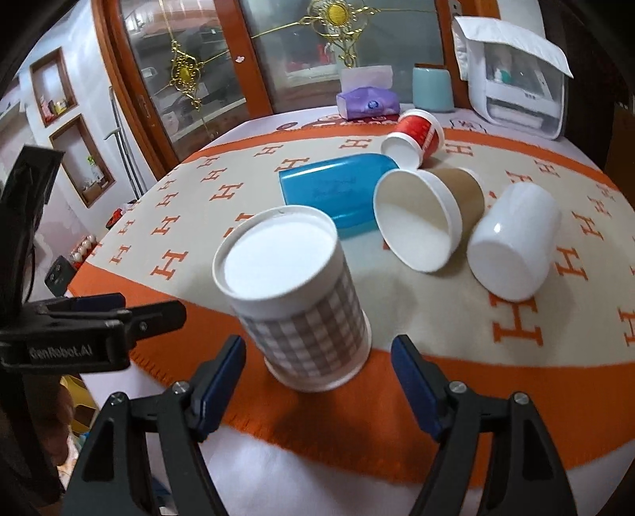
Of the two, the point at (268, 161) and the blue plastic cup at (333, 190), the farther is the point at (268, 161).
From the lens, the teal canister at (432, 89) is about 415 mm away.
Of the red cup at (417, 134) and the brown paper cup at (429, 214), the one with the larger depth is the red cup.
The brown paper cup at (429, 214) and the blue plastic cup at (333, 190) are 77 mm apart.
From the viewpoint of this photo, the grey-checked paper cup at (301, 305) is 82 mm away.
A string stretched from the white cup at (516, 242) to the red cup at (417, 134) would measure 188 mm.
